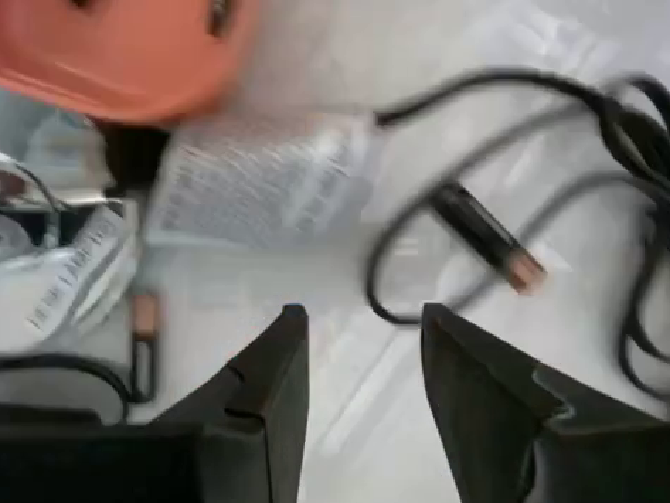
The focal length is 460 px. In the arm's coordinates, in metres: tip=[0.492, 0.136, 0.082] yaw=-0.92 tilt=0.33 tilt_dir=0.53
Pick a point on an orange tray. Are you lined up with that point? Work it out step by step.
Orange tray: pixel (116, 51)
Spot straight below the gripper: (344, 295)
Error right in the image ≈ -0.085 m
Error up in the image ≈ 0.092 m
Image right, in the arm's axes = (cos(yaw), sin(yaw)) = (cos(-0.92), sin(-0.92)) = (0.606, -0.796)
Image up, in the arm's axes = (-sin(yaw), cos(yaw)) = (0.796, 0.606)
Move = error right × image right + error up × image up = -0.085 × (0.606, -0.796) + 0.092 × (0.796, 0.606) = (0.022, 0.123) m
New position = tip + move = (0.492, 0.136) + (0.022, 0.123) = (0.514, 0.259) m
Distance to move = √(0.022² + 0.123²) = 0.125 m
Lined up (within 0.02 m)? 0.125 ≥ 0.02, so no
